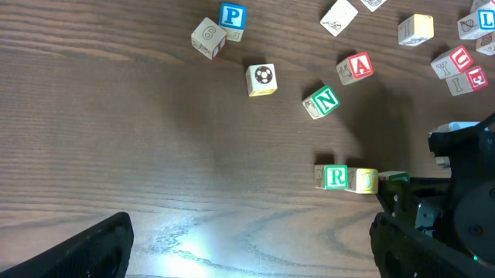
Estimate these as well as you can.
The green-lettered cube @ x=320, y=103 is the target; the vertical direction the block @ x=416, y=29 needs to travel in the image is down.
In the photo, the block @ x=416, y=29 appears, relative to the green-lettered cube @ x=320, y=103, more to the right.
